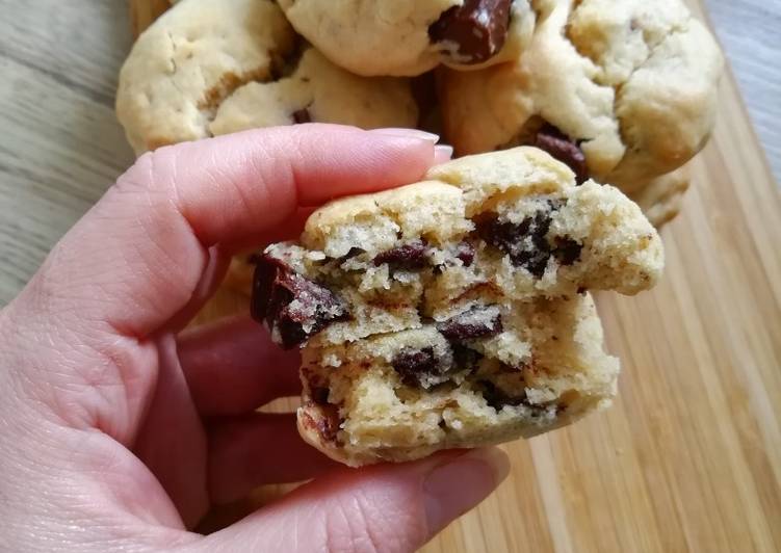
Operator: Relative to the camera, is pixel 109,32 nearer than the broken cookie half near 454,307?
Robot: no
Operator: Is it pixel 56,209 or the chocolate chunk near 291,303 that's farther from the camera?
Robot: Probably pixel 56,209.
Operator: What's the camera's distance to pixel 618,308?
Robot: About 28.0 cm.
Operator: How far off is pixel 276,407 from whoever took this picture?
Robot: Roughly 27.6 cm from the viewpoint.
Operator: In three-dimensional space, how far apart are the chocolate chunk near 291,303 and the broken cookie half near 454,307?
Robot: I get 2.7 cm.
